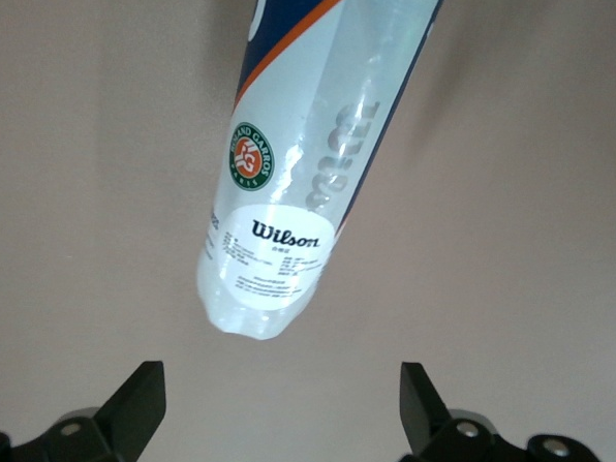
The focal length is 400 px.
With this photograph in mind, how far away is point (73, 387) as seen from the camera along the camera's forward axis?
393 millimetres

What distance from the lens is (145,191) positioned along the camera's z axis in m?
0.27

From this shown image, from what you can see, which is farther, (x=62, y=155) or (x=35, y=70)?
(x=62, y=155)

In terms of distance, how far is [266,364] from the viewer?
36.6 cm

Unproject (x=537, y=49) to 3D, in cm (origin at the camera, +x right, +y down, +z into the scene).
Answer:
(12.2, -9.7, 21.2)

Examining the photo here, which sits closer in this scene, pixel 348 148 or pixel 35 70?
pixel 348 148

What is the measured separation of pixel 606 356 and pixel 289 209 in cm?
34.0

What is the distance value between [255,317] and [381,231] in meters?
0.11

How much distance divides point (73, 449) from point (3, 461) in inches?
0.68

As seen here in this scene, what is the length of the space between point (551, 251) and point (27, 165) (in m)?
0.36

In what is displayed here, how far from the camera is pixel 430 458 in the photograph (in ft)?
0.30

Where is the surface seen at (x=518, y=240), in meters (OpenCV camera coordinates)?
(0.149, 0.007, 0.282)

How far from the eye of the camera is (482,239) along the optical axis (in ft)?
0.93

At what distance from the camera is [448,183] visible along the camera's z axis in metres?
0.26

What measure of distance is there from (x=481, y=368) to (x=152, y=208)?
313 mm

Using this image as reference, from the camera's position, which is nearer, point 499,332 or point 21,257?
point 21,257

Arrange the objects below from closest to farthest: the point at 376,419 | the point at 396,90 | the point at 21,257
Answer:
the point at 396,90 → the point at 21,257 → the point at 376,419

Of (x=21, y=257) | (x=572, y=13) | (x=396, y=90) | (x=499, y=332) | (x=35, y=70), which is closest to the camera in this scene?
(x=396, y=90)

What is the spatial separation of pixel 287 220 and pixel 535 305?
0.24 meters

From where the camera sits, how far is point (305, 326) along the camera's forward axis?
0.34m

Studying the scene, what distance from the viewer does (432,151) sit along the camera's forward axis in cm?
24.6

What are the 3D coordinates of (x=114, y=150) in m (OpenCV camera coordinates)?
(-0.121, -0.051, 0.250)

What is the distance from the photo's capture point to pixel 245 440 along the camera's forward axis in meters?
0.44
